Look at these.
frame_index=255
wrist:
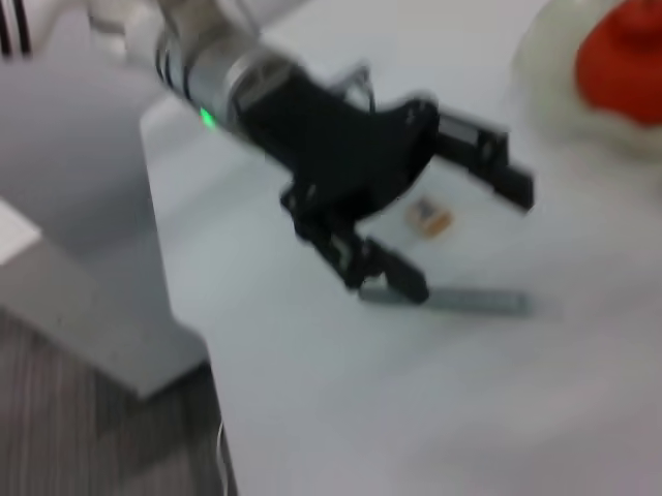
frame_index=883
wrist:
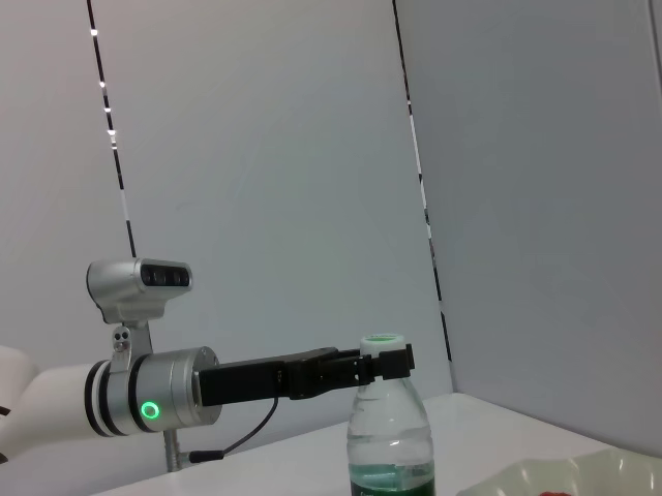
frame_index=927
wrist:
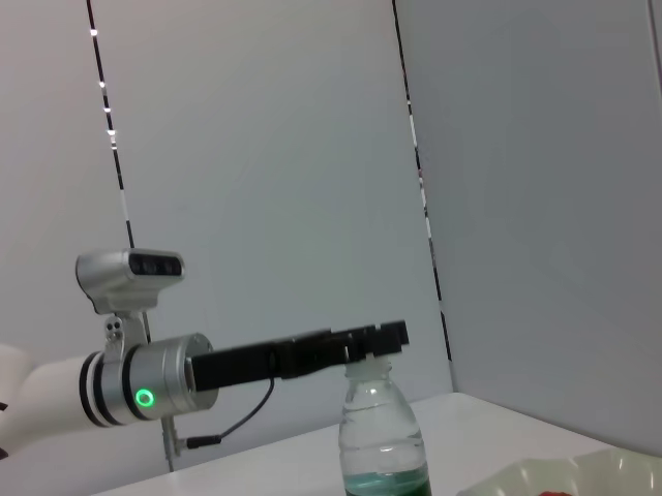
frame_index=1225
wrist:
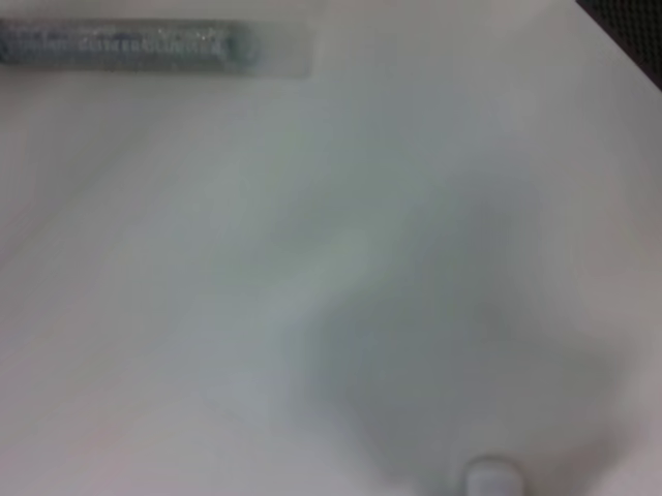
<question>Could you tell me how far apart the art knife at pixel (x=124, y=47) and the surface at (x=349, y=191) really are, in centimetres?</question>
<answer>8.1</answer>
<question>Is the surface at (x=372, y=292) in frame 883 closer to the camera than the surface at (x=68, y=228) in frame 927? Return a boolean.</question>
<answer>false</answer>
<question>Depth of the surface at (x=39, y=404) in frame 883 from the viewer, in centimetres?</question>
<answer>43.5</answer>
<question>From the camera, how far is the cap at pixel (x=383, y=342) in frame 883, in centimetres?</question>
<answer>44.0</answer>
